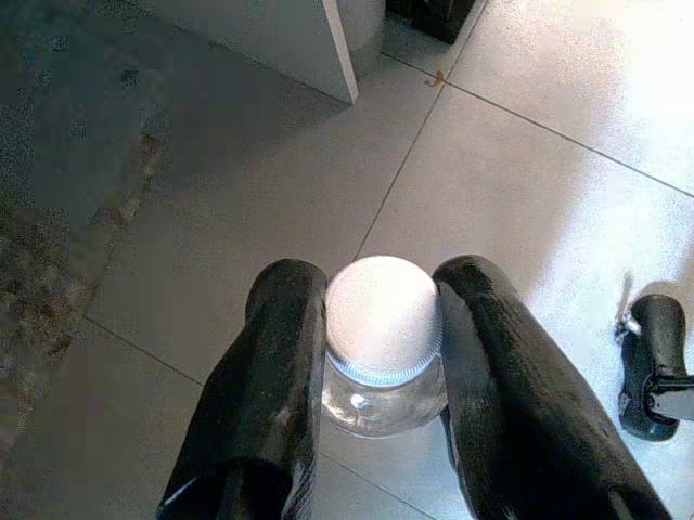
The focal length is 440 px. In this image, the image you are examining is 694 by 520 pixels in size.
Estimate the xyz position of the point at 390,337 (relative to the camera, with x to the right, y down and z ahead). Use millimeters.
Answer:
(8, 16, 90)

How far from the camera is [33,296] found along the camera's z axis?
741 mm

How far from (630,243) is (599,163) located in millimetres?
122

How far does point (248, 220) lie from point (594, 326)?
533 millimetres

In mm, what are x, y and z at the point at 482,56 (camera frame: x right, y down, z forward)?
(195, -297, 651)

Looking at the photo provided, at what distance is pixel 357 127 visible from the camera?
67.0 centimetres

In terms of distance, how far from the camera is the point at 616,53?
0.63 meters

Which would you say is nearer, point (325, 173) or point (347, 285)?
point (347, 285)

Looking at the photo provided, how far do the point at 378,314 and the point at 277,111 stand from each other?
2.128ft

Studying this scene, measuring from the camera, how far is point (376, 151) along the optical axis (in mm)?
666

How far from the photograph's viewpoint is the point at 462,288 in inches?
3.34

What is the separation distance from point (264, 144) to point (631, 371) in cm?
62.1

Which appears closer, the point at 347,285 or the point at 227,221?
the point at 347,285

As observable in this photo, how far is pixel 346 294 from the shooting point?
9.5cm

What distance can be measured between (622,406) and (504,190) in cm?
34.5

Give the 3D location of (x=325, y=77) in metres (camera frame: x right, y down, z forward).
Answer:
(-0.033, -0.245, 0.598)

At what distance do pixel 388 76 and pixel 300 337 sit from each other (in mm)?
664

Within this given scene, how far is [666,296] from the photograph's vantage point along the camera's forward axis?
0.60m

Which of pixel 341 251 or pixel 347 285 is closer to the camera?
pixel 347 285

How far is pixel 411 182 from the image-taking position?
2.162ft

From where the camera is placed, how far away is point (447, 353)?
9.0 centimetres
